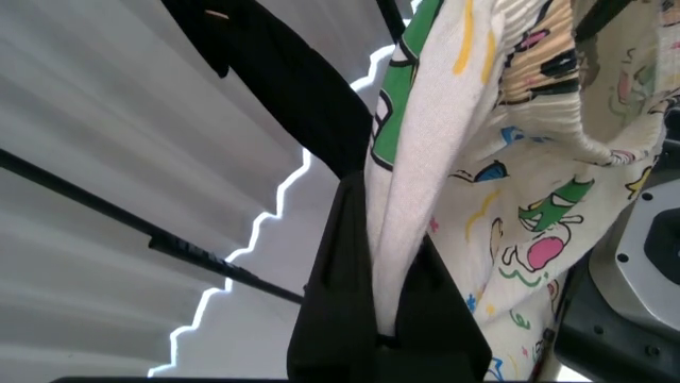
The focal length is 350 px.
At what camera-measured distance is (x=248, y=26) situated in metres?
0.57

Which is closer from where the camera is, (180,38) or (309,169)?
(180,38)

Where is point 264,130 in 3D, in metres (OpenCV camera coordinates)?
(-0.310, -0.271, 1.474)

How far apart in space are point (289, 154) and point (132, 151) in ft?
2.17

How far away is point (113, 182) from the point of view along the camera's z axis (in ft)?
3.66

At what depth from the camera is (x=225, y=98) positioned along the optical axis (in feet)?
4.27

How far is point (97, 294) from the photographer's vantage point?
1200 millimetres

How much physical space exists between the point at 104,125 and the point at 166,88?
21.9cm

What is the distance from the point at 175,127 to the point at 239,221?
0.50 meters

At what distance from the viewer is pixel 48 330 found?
111.9cm

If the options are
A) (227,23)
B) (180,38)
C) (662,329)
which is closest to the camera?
(662,329)

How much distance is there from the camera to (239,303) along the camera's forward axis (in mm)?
1399

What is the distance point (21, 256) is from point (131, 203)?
321mm

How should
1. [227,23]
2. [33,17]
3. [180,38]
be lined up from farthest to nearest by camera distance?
[180,38], [33,17], [227,23]

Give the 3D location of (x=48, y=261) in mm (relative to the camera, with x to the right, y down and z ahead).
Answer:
(-894, 208, 1056)

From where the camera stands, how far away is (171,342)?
144.0cm

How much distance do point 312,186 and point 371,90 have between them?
21.83 inches

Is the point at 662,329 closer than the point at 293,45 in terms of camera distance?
Yes

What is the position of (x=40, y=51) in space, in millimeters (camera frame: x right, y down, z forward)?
(-761, -367, 874)

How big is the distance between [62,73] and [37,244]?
1.672ft

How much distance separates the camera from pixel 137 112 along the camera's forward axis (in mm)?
1091

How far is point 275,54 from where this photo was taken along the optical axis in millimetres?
611

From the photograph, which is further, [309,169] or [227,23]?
[309,169]
